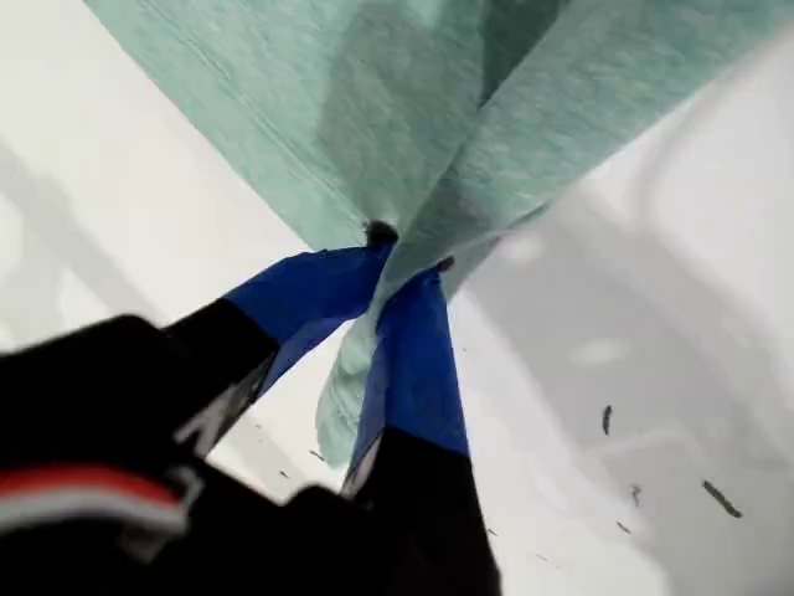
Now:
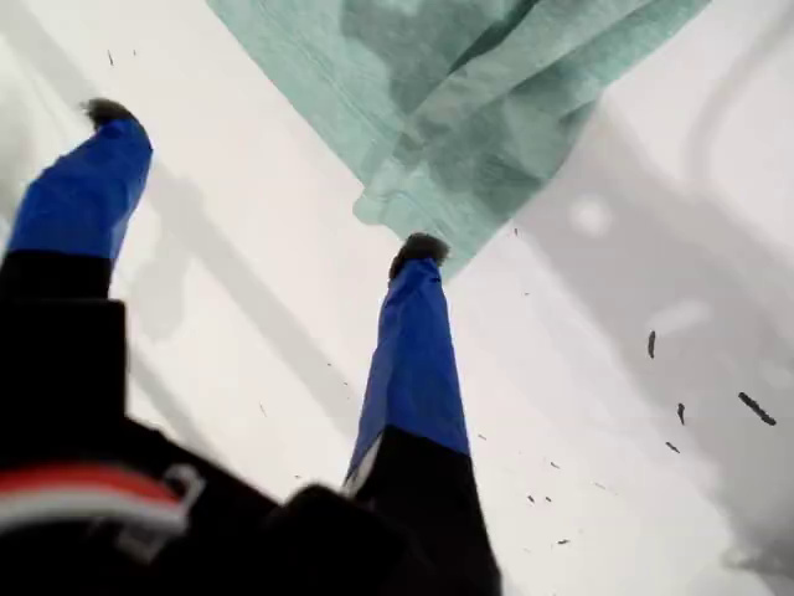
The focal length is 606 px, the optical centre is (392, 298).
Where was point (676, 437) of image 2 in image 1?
[628, 517]
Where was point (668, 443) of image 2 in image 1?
[618, 523]
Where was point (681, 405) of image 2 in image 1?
[636, 487]
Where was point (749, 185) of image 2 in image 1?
[725, 290]
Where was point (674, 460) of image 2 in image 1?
[623, 539]
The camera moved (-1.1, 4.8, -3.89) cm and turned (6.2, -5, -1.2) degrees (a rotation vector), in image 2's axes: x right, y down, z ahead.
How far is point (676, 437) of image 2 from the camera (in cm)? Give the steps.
Match in image 1: (628, 517)
Lens distortion: small
With the camera's turn undone = (628, 517) rotated by (-6.2, 5, 1.2) degrees = (699, 611)
Shift in y = 611 - 437 = 174 px
Pixels from centre = 611 - 298 = 313 px
Depth = (focal length * move down - pixels from centre * move ahead) / shift = (606 * 4.8 - 313 * (-3.89)) / 174 = (2908.8 - (-1217.57)) / 174 = 4126.37 / 174 = 23.7 cm
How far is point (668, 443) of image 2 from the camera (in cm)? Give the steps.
Match in image 1: (618, 523)
Lens distortion: small
With the camera's turn undone = (618, 523) rotated by (-6.2, 5, 1.2) degrees = (688, 617)
Shift in y = 617 - 443 = 174 px
Pixels from centre = 617 - 298 = 319 px
Depth = (focal length * move down - pixels from centre * move ahead) / shift = (606 * 4.8 - 319 * (-3.89)) / 174 = (2908.8 - (-1240.91)) / 174 = 4149.71 / 174 = 23.8 cm
